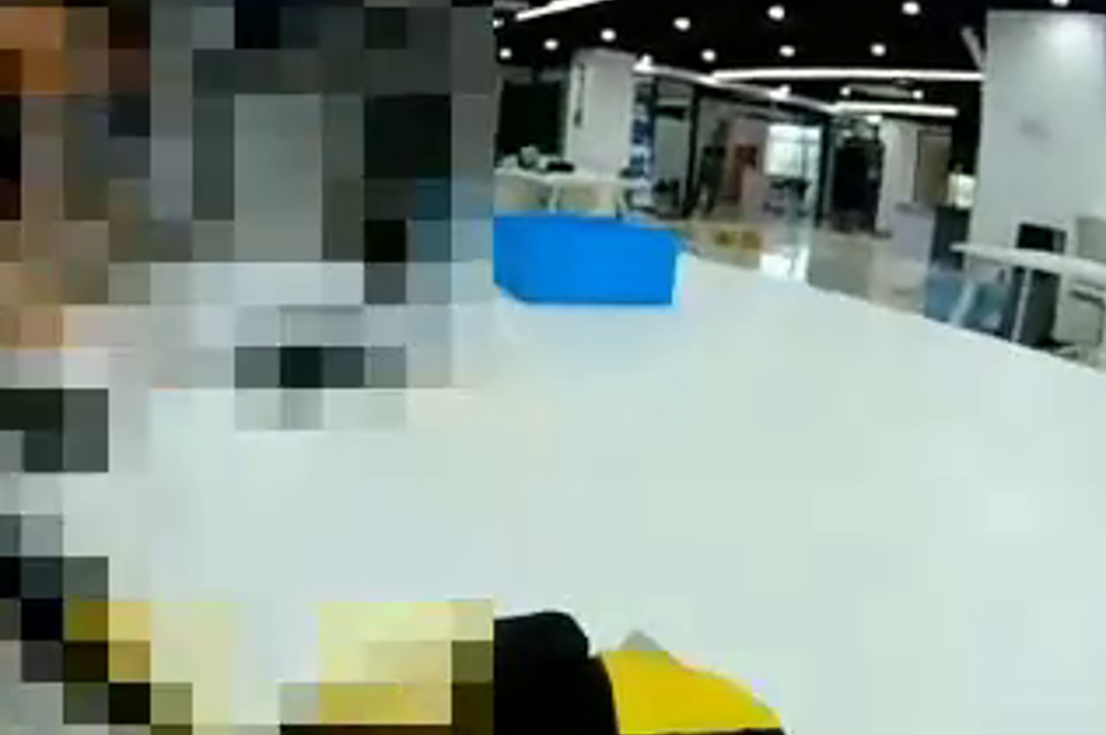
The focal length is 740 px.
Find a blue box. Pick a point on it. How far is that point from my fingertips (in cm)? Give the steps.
Where the fingertips would meet: at (607, 602), depth ≈ 12.8 cm
Blue box: at (551, 257), depth ≈ 87.9 cm
Forward = object depth - fingertip depth = 87.9 - 12.8 = 75.1 cm
Right of the fingertips ≈ -0.5 cm
Down from the fingertips ≈ -10.7 cm
Total distance = √(forward² + right² + down²) = √(75.1² + (-0.5)² + (-10.7)²) = 75.9 cm
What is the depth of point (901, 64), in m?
4.883
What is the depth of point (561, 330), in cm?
74.0
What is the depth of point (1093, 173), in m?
4.014
